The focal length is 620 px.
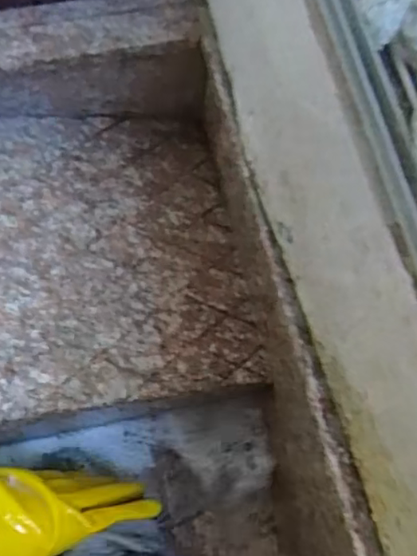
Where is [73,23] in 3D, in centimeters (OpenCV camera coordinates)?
(-11.2, -20.5, 51.4)

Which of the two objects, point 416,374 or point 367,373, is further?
point 367,373

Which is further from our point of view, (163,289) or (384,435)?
(163,289)

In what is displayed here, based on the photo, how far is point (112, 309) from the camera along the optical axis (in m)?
0.528

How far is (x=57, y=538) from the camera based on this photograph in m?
0.474

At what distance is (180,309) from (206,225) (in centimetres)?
9.3

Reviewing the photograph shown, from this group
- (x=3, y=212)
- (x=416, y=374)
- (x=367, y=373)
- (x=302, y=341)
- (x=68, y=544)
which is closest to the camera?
(x=416, y=374)

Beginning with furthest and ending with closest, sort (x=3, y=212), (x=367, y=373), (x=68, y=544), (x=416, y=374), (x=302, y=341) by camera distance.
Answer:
1. (x=3, y=212)
2. (x=68, y=544)
3. (x=302, y=341)
4. (x=367, y=373)
5. (x=416, y=374)

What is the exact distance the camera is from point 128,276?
548mm

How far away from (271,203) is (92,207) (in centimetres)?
19.4

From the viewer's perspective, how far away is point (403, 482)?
0.338 metres

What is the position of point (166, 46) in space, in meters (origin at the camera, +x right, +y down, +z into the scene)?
(-0.037, -0.185, 0.518)

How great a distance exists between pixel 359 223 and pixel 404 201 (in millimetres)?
36

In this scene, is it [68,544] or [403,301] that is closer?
[403,301]

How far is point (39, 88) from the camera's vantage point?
558 millimetres

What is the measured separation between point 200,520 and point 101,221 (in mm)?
302

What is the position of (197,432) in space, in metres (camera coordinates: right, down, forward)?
(-0.012, 0.156, 0.605)

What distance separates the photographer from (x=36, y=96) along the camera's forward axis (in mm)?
563

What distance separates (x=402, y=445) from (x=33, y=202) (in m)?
0.374

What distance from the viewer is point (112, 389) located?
19.51 inches

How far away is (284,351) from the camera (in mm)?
516

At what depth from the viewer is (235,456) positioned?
59.2 centimetres

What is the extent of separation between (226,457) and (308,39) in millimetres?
380
